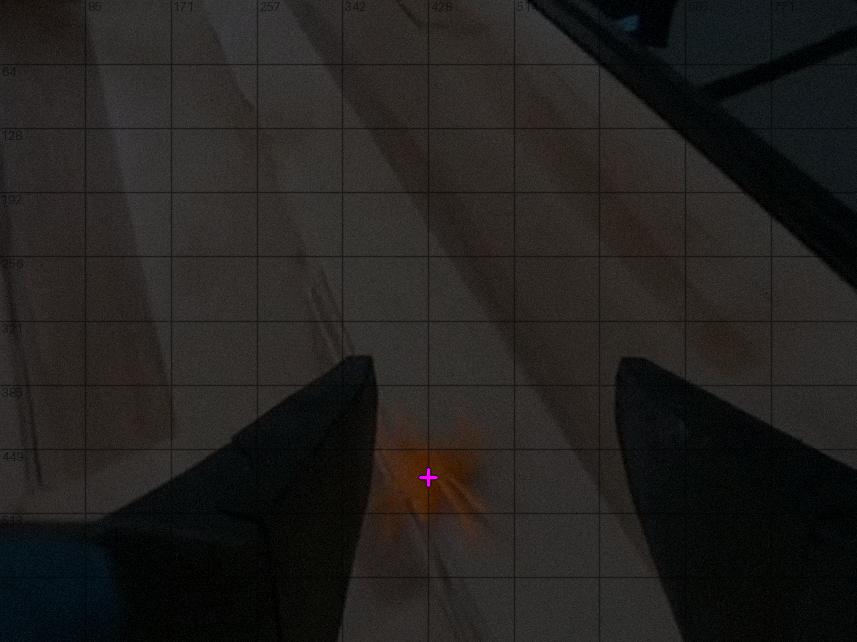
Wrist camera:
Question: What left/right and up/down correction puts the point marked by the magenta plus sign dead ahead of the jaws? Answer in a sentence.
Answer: You'd go 0.014 meters to the left and 0.047 meters down.

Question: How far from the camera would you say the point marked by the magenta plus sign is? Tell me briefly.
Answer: Roughly 0.163 meters.

